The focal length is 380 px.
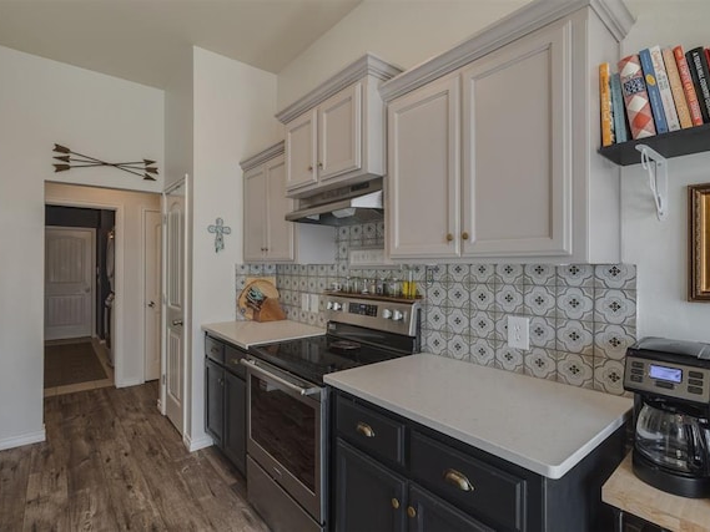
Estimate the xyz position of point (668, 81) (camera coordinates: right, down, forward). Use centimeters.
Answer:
(91, -54, 114)

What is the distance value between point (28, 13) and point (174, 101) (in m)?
1.01

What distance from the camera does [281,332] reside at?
2.54 m

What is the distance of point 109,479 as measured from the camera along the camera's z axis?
2.35 meters

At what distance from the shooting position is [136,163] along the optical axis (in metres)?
3.26

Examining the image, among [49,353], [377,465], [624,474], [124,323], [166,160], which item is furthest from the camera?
[49,353]

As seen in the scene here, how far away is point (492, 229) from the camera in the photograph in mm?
1362

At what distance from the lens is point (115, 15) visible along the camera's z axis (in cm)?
239

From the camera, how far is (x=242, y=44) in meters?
2.77

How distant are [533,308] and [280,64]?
2.72m

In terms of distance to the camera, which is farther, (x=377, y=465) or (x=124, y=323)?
(x=124, y=323)

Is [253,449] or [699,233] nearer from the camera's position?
[699,233]

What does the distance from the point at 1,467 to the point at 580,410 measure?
3.43m

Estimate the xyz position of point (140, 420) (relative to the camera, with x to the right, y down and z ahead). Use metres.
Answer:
(-1.87, 1.34, 3.23)

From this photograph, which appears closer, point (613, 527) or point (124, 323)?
point (613, 527)

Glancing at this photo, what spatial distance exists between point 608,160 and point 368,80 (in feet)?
3.40

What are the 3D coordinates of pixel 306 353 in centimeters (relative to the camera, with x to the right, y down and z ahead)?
(-26, 47, 203)

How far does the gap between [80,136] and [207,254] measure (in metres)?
1.51

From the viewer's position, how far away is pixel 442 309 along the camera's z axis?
74.8 inches

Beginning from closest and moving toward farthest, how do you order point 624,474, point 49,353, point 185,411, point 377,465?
point 624,474 < point 377,465 < point 185,411 < point 49,353

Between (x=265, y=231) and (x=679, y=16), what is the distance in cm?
229

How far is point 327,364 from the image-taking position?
182cm

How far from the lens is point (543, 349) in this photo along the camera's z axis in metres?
1.53
